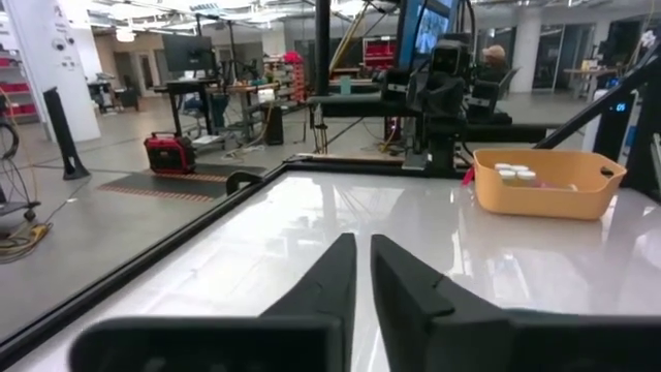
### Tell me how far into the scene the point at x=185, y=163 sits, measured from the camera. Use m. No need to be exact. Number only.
3.1

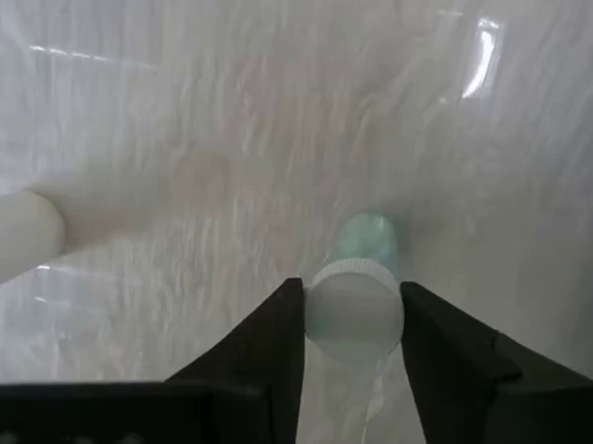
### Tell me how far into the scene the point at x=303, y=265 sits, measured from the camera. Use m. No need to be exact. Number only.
0.2

